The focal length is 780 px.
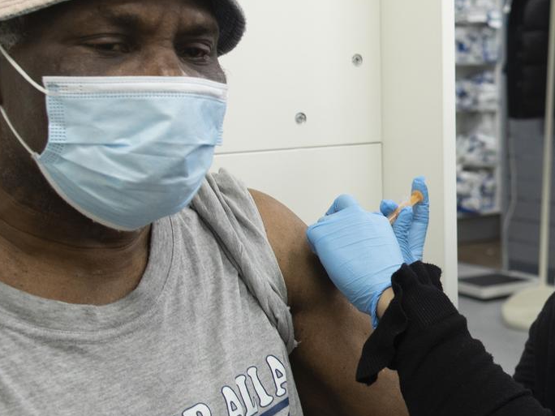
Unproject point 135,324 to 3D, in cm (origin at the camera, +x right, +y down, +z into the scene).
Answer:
(-19, 16, 107)

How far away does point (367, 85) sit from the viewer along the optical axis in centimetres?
181

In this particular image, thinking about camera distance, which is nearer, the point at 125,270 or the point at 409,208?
the point at 125,270

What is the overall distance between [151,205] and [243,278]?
264mm

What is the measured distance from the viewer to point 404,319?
3.82 feet

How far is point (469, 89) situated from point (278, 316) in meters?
5.72

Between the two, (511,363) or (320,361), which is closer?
(320,361)

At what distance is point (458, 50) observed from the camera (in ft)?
21.0

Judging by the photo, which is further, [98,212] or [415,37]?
[415,37]

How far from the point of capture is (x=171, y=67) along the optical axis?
1.01 metres

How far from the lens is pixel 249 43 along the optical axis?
163 centimetres

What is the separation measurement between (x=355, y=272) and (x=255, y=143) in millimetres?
477

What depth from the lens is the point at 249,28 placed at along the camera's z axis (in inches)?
63.7

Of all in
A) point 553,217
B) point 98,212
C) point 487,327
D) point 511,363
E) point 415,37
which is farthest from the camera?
point 553,217

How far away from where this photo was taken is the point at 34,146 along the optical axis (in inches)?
39.8

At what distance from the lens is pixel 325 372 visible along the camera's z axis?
52.9 inches

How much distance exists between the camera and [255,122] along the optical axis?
1652 millimetres

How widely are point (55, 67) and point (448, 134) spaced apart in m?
0.96

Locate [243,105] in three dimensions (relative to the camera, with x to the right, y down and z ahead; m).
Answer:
(-0.07, -0.21, 1.63)

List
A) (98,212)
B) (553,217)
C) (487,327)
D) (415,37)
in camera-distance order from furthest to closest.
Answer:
(553,217) → (487,327) → (415,37) → (98,212)

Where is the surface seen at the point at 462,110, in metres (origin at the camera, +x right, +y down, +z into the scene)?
(1.58, -0.83, 6.62)

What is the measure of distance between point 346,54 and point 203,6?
0.75 metres

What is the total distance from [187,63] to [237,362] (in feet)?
1.42
